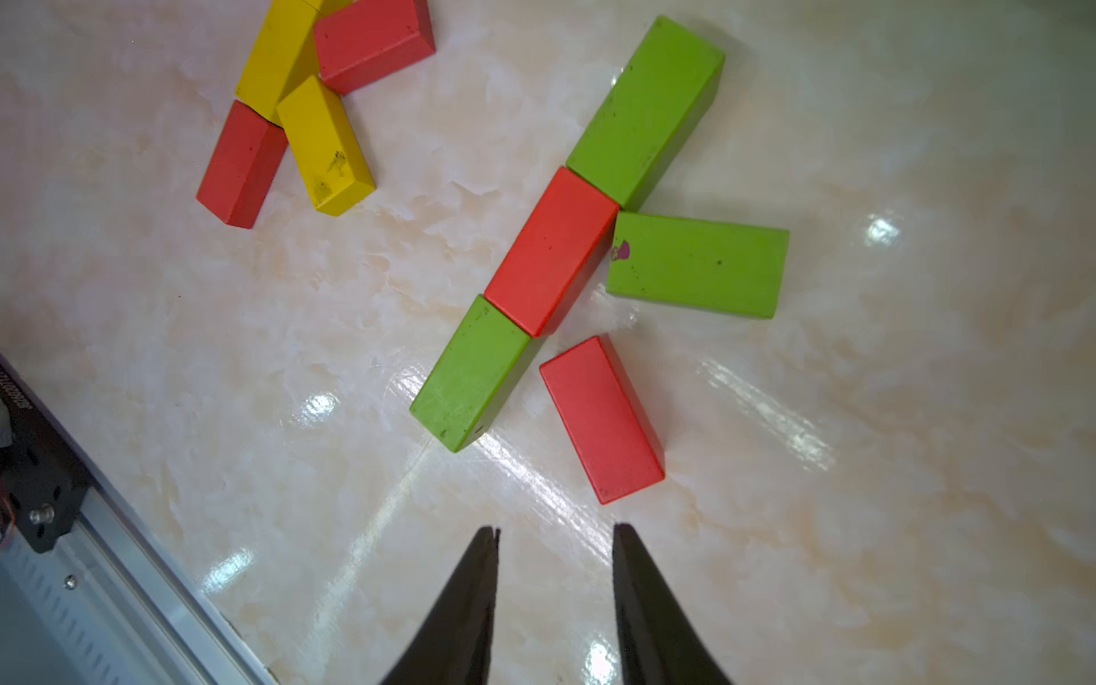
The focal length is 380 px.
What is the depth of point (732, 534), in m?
0.175
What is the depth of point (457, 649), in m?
0.065
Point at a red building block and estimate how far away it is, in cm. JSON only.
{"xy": [249, 150], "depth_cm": 22.5}
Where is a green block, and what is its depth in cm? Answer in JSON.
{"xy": [660, 98], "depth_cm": 15.3}
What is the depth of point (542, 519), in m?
0.197
